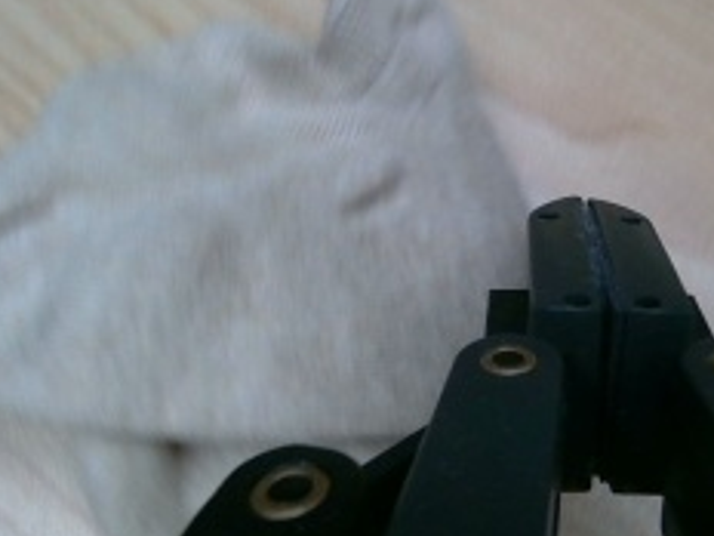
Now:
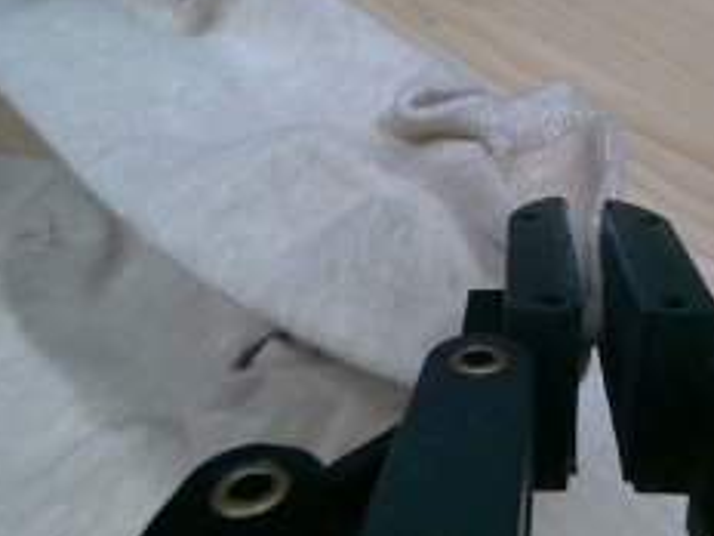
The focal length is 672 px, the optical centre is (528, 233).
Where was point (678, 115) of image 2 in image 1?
[509, 29]
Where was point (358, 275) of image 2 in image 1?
moved
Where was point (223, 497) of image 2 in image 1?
on the gripper
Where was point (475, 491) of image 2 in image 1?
on the gripper
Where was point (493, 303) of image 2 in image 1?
on the gripper
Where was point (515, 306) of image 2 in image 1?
on the gripper
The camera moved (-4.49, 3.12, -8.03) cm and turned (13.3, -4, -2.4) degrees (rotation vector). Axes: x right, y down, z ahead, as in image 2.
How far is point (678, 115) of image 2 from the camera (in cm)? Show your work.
Same point in image 1: (509, 29)
Lens distortion: small
Without the rotation = (509, 29) rotated by (-13.3, 4, 2.4) degrees = (561, 191)
Parallax in x = 561 − 678 = -117 px
Pixels from centre = 561 − 528 = 33 px
Depth = (focal length × move right − pixels from centre × move ahead) ÷ parallax = (672 × (-4.49) − 33 × (-8.03)) ÷ (-117) = (-3017.28 − (-264.99)) ÷ (-117) = -2752.29 ÷ (-117) = 23.5 cm
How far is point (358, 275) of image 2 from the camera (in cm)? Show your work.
Same point in image 1: it moved, so can't triangulate
Depth ≈ 9.9 cm
